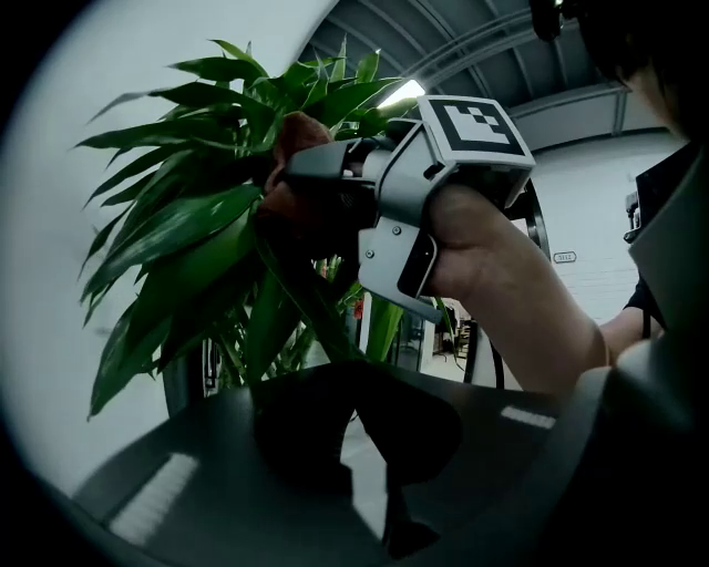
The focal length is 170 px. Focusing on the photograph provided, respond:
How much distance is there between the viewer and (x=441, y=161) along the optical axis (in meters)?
0.086

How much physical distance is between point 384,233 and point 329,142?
0.124 meters

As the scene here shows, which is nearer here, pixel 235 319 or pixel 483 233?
pixel 483 233

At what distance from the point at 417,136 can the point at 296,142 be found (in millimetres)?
119

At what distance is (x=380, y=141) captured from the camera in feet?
0.354

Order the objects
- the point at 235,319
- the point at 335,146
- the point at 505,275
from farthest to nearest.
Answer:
the point at 235,319, the point at 335,146, the point at 505,275

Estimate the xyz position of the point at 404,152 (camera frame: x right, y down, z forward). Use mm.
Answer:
(35, -88, 96)

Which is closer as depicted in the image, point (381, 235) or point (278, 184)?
point (381, 235)

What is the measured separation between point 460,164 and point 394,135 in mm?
56

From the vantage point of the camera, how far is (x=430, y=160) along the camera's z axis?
0.298ft

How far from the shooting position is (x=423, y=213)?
0.101 m

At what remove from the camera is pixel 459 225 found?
99mm

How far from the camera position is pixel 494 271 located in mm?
97

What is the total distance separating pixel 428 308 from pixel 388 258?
0.044 metres

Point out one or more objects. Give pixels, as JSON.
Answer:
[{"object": "leaf", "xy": [297, 306]}]

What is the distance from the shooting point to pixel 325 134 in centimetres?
14.0

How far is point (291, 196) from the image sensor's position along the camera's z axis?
0.139 metres

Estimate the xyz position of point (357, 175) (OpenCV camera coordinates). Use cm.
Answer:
(0.2, -8.2, 11.8)
